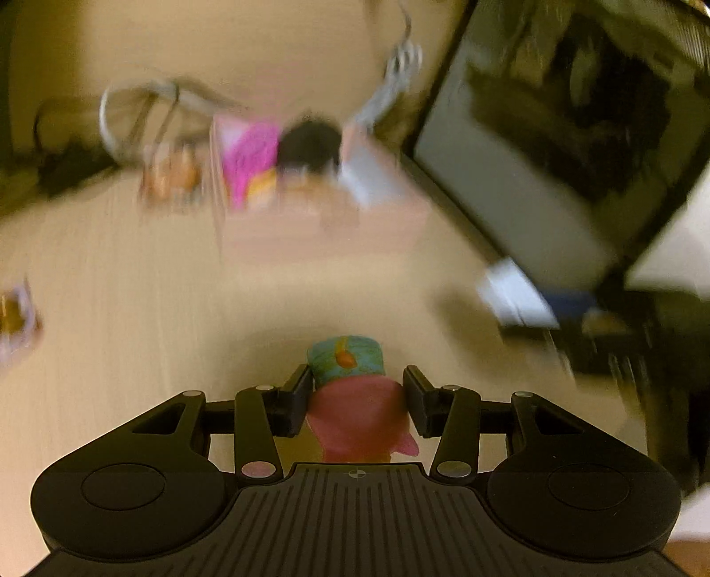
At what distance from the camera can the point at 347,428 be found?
0.12 metres

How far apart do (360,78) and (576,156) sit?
1.048 ft

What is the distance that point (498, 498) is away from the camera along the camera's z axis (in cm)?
4.8

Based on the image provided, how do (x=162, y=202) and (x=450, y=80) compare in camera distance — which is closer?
(x=162, y=202)

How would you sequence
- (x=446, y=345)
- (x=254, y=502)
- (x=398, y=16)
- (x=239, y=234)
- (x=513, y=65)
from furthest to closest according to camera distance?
1. (x=398, y=16)
2. (x=513, y=65)
3. (x=446, y=345)
4. (x=239, y=234)
5. (x=254, y=502)

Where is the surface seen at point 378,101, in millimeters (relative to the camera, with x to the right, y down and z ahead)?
(34, -281, 438)

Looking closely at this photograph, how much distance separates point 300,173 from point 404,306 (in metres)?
0.18

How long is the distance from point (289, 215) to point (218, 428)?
19.0 centimetres

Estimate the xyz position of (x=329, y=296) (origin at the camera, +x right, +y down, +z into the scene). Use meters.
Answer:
(-0.023, 0.005, 0.282)

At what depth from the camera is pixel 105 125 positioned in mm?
246

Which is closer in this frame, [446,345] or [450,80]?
[446,345]

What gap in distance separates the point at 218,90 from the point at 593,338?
1.516ft

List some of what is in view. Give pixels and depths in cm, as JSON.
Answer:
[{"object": "soft pink-and-teal toy", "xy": [355, 391], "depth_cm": 12.5}]

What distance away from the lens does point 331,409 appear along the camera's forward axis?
122 mm

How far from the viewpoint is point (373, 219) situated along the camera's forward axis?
292 millimetres

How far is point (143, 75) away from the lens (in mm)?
281

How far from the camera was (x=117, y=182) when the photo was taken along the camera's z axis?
298 mm

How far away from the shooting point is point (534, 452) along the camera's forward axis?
5.9 centimetres
